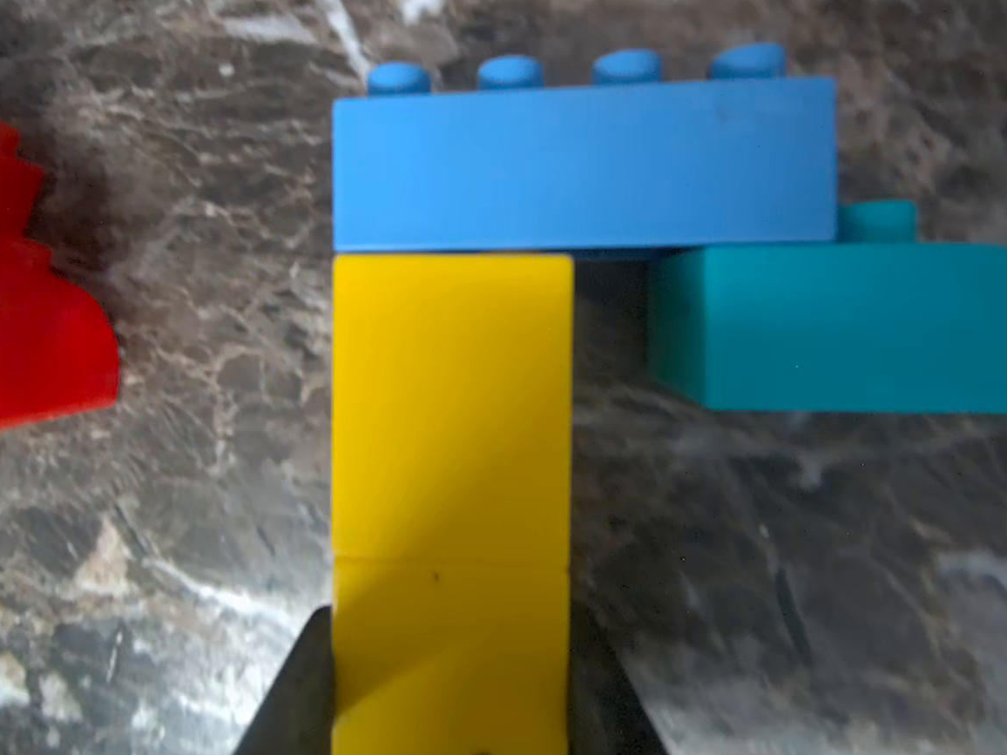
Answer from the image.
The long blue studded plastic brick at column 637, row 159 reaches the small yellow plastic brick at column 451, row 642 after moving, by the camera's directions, 23 millimeters to the left, 59 millimeters down and 4 millimeters forward.
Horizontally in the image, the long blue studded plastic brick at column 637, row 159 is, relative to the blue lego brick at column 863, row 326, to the left.
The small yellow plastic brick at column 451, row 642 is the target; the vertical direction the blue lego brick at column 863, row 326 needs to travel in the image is down.
